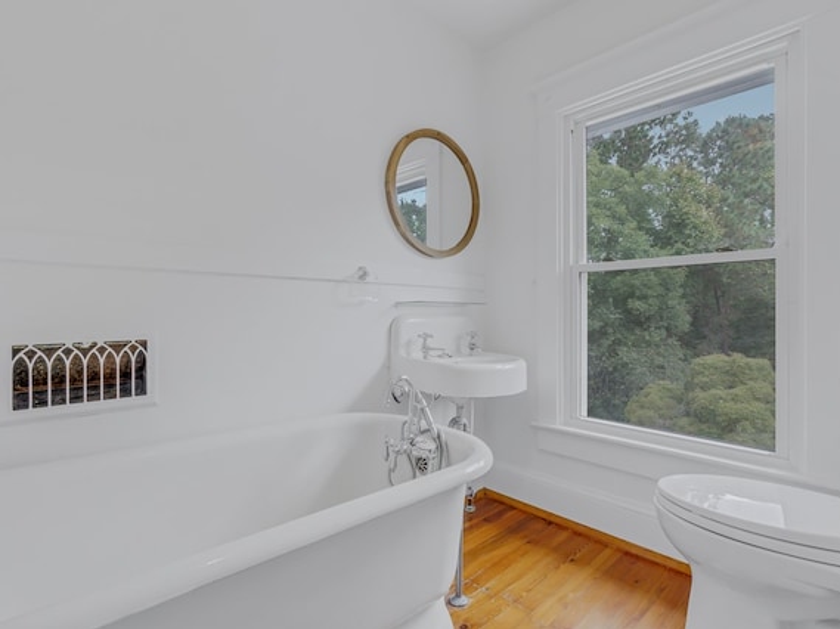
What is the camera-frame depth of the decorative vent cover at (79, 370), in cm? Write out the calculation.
Edges: (10, 378), (148, 372)
True size across the view ≈ 39.5 cm
Size in the image = √((148 - 10)² + (378 - 372)²) = 138 px
Focal length ≈ 440 px
Depth = focal length × true size / size in the image = 440 × 39.5 / 138 = 125.9 cm
